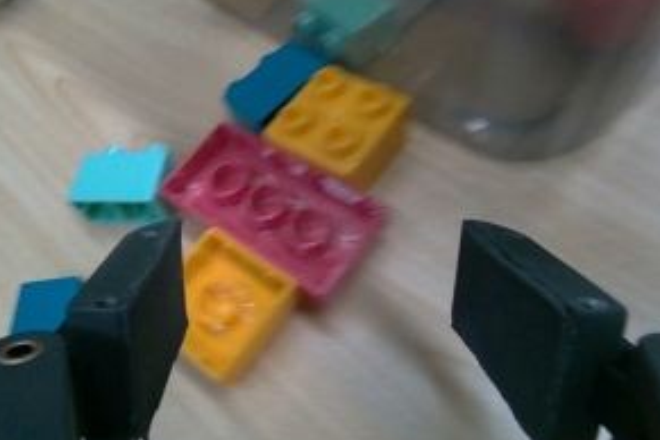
- The yellow brick at x=339, y=128 width? Answer in mm.
- Around 35 mm across.
- Which sits in front relative to the camera, the blue block at x=261, y=91 or the yellow brick at x=339, y=128?
- The closer one is the yellow brick.
- Give an estimate of the distance between the red block at x=300, y=218 and the blue block at x=261, y=91. Answer in mm.
- Straight line: 49 mm.
